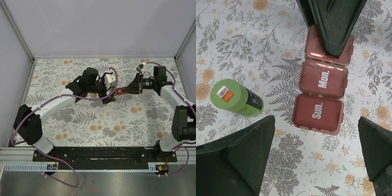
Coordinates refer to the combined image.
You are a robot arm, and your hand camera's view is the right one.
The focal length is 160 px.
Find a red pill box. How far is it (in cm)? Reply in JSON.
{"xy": [321, 98], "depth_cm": 12.8}
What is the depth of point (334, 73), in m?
0.132
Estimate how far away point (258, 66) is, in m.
0.373
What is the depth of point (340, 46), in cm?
12.6
